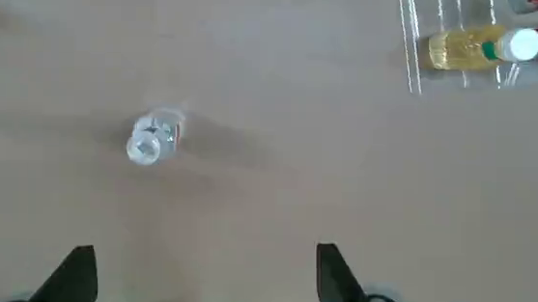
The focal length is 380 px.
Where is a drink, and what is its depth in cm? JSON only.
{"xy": [149, 138], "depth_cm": 48.0}
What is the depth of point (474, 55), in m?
0.52
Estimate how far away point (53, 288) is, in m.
0.11
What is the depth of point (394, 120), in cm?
65.0
